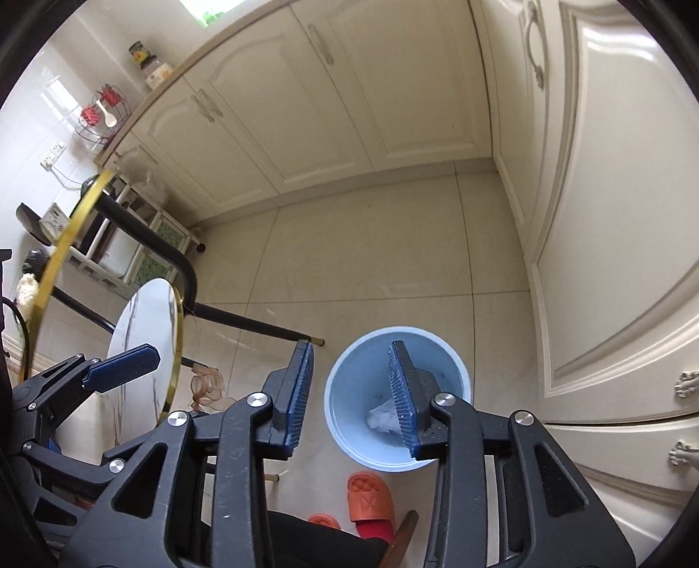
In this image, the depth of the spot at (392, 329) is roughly 0.41 meters.
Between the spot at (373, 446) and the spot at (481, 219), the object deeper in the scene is the spot at (481, 219).
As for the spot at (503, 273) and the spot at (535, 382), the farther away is the spot at (503, 273).
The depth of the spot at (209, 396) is 0.42 meters.
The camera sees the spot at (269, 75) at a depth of 0.53 meters.
